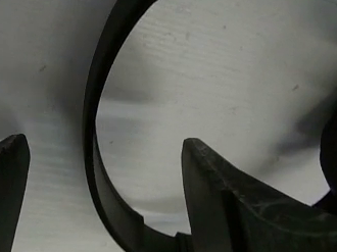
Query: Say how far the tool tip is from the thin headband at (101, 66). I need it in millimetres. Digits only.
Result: 36
